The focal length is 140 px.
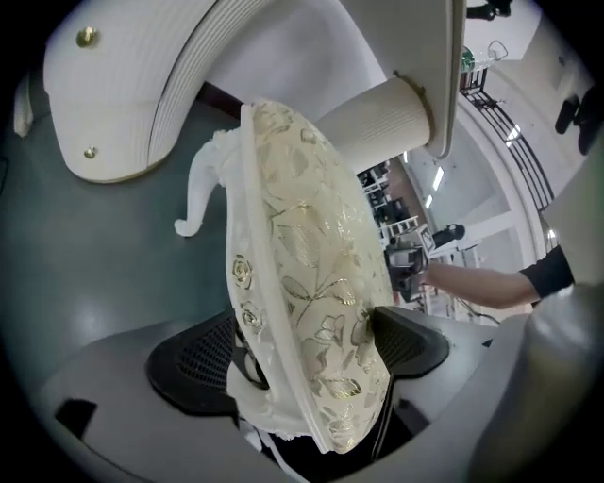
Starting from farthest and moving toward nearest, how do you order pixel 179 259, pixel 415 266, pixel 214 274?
pixel 214 274
pixel 179 259
pixel 415 266

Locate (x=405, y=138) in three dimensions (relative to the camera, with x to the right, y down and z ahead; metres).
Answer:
(0.343, -0.364, 0.382)

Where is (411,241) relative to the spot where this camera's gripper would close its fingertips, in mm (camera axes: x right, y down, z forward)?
(215, -52, 162)

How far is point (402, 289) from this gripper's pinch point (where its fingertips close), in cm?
25.9

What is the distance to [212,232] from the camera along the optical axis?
0.416 m

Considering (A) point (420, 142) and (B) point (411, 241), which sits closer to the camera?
(B) point (411, 241)

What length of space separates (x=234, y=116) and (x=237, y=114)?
0.019 meters

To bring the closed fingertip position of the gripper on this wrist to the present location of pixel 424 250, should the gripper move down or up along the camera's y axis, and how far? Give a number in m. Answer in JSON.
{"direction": "up", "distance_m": 0.034}

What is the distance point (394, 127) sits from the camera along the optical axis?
360 millimetres

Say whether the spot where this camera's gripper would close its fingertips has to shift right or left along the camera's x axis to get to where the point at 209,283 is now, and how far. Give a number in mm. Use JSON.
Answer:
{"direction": "left", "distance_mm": 300}

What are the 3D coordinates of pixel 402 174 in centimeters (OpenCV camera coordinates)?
(374.6, -263.4, 478.7)

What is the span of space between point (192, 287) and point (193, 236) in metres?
0.151

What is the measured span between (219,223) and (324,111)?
0.817 meters

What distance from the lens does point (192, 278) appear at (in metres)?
0.330

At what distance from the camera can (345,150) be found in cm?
46.4

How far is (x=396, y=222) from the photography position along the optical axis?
5.131 meters

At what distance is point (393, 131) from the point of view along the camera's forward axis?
1.222ft

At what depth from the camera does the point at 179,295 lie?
290 millimetres

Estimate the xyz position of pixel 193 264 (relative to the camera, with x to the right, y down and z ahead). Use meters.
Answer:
(-0.328, 0.068, 0.345)

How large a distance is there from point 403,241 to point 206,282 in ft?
1.750

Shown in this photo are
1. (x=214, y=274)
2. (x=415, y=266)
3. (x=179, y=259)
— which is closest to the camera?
(x=415, y=266)

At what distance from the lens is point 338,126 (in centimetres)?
42.4

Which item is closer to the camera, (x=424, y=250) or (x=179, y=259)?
(x=424, y=250)

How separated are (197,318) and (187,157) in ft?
1.752

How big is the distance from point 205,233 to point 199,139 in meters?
0.403

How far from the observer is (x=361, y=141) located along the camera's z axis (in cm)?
42.7

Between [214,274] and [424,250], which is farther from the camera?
[214,274]
